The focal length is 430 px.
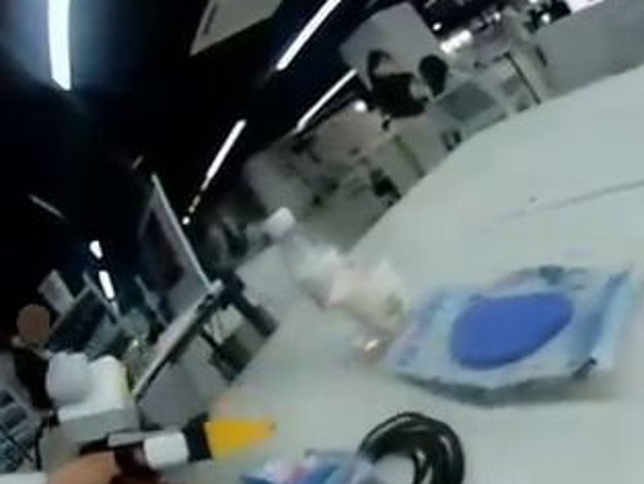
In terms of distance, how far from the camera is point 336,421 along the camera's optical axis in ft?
1.281

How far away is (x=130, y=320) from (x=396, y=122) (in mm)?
3533

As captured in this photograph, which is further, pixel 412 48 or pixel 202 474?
pixel 412 48

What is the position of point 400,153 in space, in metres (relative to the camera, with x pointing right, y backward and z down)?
(0.790, -4.537, -0.952)

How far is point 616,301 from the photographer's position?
212 millimetres

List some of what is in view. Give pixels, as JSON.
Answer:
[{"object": "cable", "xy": [412, 470]}]

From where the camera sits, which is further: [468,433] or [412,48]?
[412,48]

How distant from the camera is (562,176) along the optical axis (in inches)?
19.34

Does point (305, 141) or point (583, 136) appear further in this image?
point (305, 141)

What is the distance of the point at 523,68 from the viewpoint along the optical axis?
11.242 feet

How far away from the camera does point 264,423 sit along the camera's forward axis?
349 millimetres

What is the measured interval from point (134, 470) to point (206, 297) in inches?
19.39

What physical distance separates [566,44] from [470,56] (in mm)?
2792

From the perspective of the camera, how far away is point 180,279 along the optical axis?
0.906m

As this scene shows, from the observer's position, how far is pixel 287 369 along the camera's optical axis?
0.623m

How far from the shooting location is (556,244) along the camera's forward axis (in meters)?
0.365

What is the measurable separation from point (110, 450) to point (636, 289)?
0.421 metres

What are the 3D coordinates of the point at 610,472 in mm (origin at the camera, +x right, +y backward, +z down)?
(131, -149, 107)
